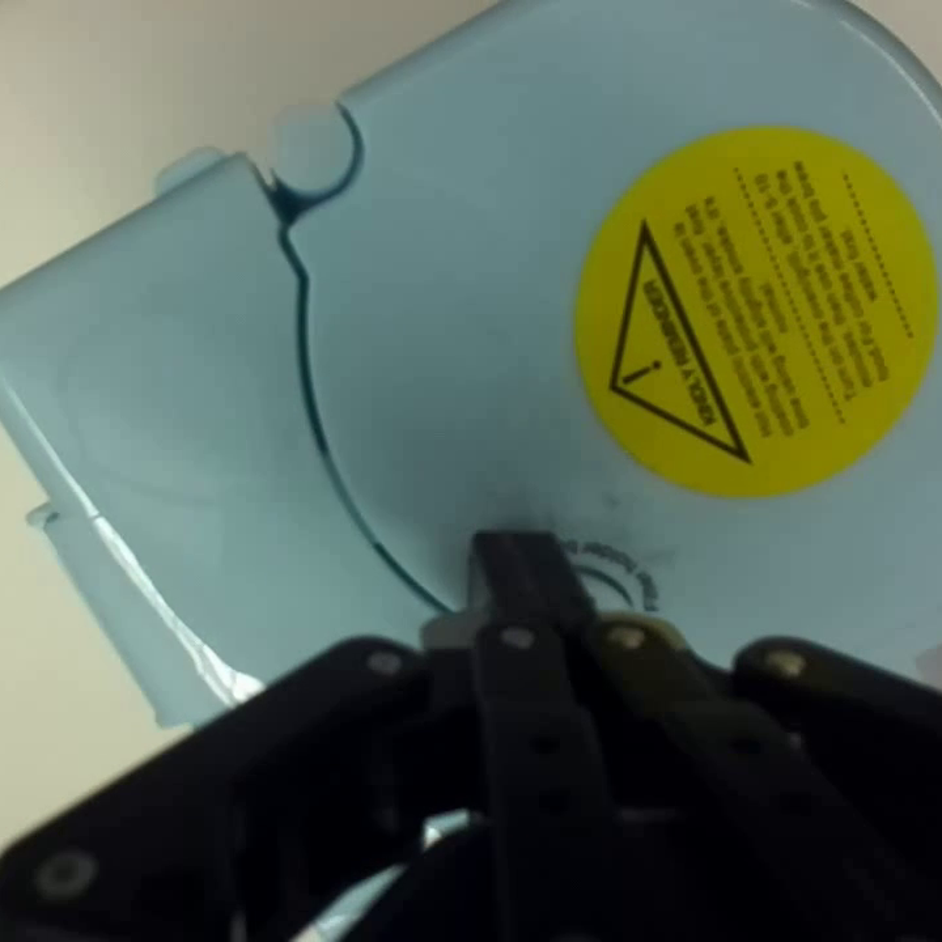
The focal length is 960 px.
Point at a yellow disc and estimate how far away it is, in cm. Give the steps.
Position in the image: (756, 318)
Opposite edges: (756, 127), (756, 496)
Apparent span = 496 - 127 = 369 px
True span ≈ 6.5 cm
Depth = focal length × true span / apparent span = 960 × 6.5 / 369 = 16.9 cm
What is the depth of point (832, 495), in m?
0.18
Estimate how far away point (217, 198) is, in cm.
16.3
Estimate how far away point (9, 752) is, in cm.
41.7
